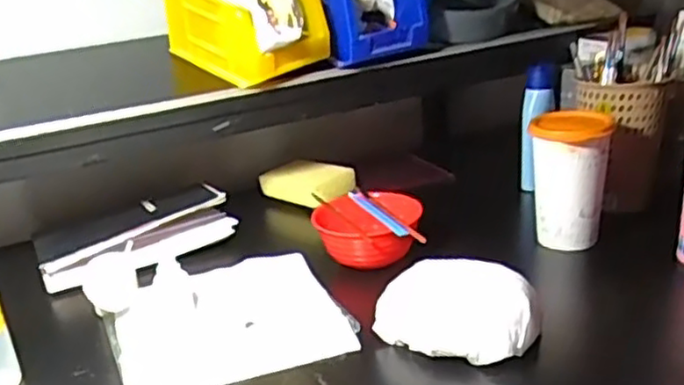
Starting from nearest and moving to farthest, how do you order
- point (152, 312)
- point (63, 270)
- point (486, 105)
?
point (152, 312) < point (63, 270) < point (486, 105)

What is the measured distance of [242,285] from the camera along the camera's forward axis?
659 millimetres

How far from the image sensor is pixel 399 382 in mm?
555

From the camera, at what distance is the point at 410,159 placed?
937mm

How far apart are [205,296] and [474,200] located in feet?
1.237

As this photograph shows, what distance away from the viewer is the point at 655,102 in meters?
0.714

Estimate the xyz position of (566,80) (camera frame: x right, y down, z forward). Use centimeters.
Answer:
(24.6, -12.2, 79.5)

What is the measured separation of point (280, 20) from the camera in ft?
2.320

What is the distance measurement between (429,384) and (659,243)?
292 millimetres

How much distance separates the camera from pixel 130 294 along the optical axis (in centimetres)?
65.1

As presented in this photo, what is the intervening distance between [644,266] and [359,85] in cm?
33.8

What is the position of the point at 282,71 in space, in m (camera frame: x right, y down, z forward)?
(-0.061, -0.122, 0.716)

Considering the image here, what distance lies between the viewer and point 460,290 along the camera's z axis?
57.7 centimetres

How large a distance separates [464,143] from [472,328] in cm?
51.1

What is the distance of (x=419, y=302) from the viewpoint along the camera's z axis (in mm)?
571

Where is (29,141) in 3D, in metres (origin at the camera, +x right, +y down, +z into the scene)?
(-0.291, -0.048, 0.641)

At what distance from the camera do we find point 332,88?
0.755 metres

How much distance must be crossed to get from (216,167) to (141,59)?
0.492 feet

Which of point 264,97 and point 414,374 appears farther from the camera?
point 264,97

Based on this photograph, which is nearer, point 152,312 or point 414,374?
point 414,374

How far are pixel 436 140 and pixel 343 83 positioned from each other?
26.6 centimetres

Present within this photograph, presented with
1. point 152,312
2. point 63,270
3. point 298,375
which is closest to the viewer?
point 298,375

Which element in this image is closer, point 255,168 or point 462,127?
point 255,168
